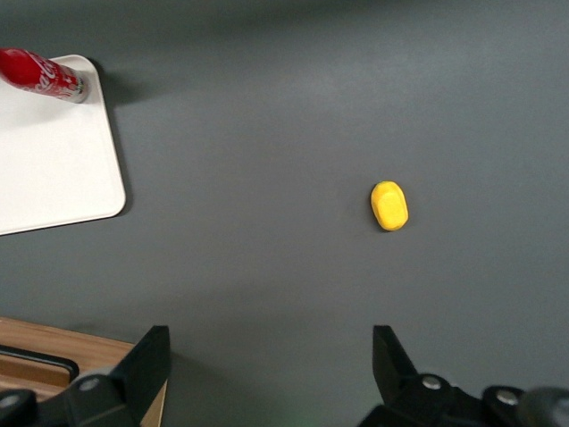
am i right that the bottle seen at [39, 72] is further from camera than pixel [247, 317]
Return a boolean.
false
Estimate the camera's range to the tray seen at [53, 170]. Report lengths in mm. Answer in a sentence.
The tray seen at [53, 170] has a depth from the camera of 593 mm.
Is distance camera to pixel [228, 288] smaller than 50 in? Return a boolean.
true
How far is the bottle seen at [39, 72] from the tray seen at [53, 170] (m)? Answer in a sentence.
The direct distance between the bottle seen at [39, 72] and the tray seen at [53, 170] works out to 0.188 m.
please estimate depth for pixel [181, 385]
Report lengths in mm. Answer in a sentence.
The z-distance from the camera to pixel [181, 385] is 640 mm.
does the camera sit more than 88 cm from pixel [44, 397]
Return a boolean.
false
